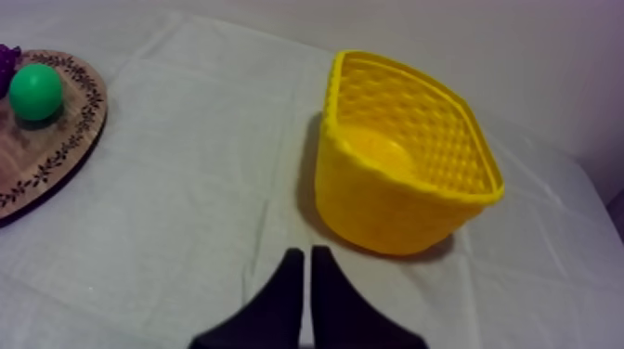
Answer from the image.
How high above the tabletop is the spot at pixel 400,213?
Approximately 7.4 cm.
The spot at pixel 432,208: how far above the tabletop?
Approximately 9.1 cm.
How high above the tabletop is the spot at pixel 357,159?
Approximately 10.6 cm.
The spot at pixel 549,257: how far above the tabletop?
Approximately 0.0 cm.
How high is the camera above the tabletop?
Approximately 27.4 cm.
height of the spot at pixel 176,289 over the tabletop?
Approximately 0.0 cm.
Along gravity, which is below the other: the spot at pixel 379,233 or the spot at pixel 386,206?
The spot at pixel 379,233.
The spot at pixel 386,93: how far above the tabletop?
Approximately 5.9 cm.
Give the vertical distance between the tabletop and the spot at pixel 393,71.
Approximately 9.4 cm.
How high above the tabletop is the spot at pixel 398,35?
Approximately 7.0 cm.
